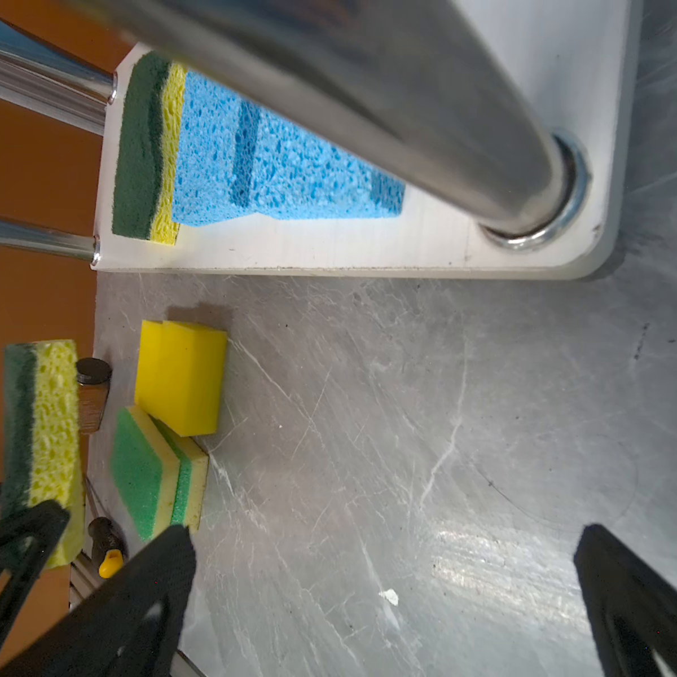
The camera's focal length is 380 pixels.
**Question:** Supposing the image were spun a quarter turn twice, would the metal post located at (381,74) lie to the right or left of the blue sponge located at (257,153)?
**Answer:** left

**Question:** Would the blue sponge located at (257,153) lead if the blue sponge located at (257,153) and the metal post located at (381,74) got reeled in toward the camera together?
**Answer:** no

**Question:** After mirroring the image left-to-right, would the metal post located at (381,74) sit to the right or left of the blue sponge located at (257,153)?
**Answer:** left

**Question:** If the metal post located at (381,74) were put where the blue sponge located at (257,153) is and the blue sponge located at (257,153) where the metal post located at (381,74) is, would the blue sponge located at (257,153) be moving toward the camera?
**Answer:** yes

